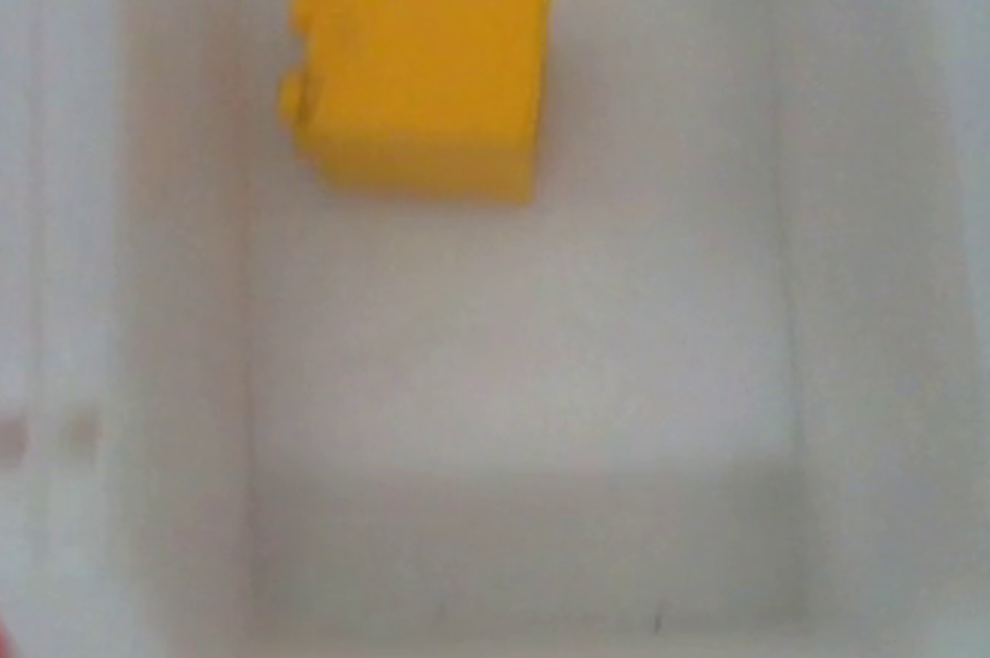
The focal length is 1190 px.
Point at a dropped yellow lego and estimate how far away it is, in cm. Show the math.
Position in the image: (421, 67)
Opposite edges: (296, 62), (540, 81)
Size in pixels = √((540 - 296)² + (81 - 62)²) = 245 px
True size ≈ 3.9 cm
Distance from the camera = focal length · true size / size in pixels = 1190 · 3.9 / 245 = 18.9 cm
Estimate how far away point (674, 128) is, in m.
0.21
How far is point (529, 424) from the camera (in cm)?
21.6
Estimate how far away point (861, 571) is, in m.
0.18
